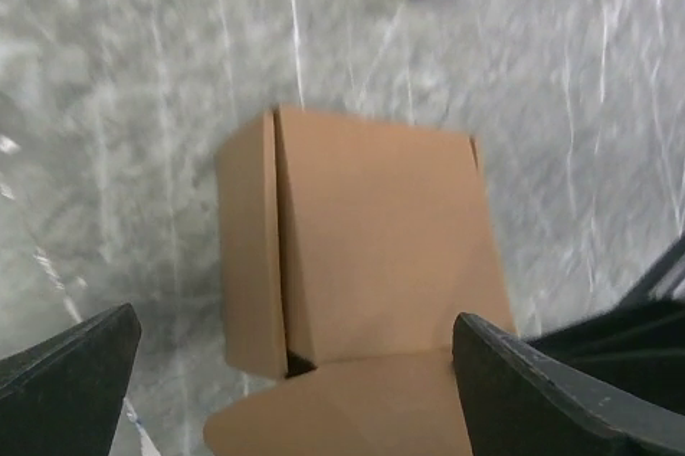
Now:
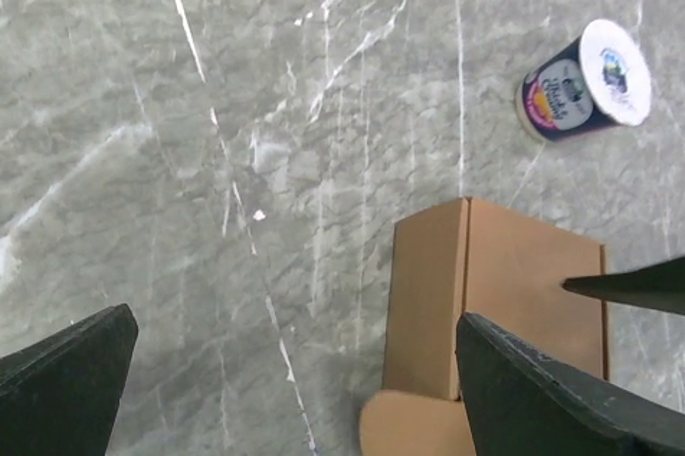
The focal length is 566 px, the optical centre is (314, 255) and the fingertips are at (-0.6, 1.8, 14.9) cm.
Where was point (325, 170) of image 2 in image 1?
[99, 69]
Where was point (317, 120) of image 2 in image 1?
[74, 1]
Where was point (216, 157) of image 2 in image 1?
out of view
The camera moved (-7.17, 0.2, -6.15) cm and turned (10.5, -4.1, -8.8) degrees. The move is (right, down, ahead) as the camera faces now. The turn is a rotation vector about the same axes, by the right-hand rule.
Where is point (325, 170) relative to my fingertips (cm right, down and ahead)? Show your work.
In image 1: (99, 69)
Lens distortion: small
Without the rotation = (99, 69) rotated by (-10.5, 4.1, 8.8) degrees = (174, 156)
Parallax in x = 174 - 325 = -151 px
Pixels from centre = 174 - 314 = -140 px
Depth = (focal length × move right - pixels from centre × move ahead) / parallax = (566 × (-7.17) - (-140) × (-6.15)) / (-151) = (-4058.22 - 861) / (-151) = -4919.22 / (-151) = 32.6 cm
Right of the camera = (x - centre x) × depth / focal length = (325 - 314) × 32.6 / 566 = 0.6 cm
Down from the camera = (y - centre y) × depth / focal length = (170 - 255) × 32.6 / 566 = -4.9 cm
Offset = (right, down, depth) - fingertips = (0.6, -4.9, 32.6) - (-0.6, 1.8, 14.9) = (1.2, -6.7, 17.7) cm
Between the fingers? no
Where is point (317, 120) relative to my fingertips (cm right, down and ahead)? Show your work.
In image 1: (74, 1)
Lens distortion: small
Without the rotation = (74, 1) rotated by (-10.5, 4.1, 8.8) degrees = (164, 94)
Parallax in x = 164 - 317 = -153 px
Pixels from centre = 164 - 314 = -150 px
Depth = (focal length × move right - pixels from centre × move ahead) / parallax = (566 × (-7.17) - (-150) × (-6.15)) / (-153) = (-4058.22 - 922.5) / (-153) = -4980.72 / (-153) = 32.6 cm
Right of the camera = (x - centre x) × depth / focal length = (317 - 314) × 32.6 / 566 = 0.2 cm
Down from the camera = (y - centre y) × depth / focal length = (120 - 255) × 32.6 / 566 = -7.8 cm
Offset = (right, down, depth) - fingertips = (0.2, -7.8, 32.6) - (-0.6, 1.8, 14.9) = (0.8, -9.6, 17.7) cm
Between the fingers? no
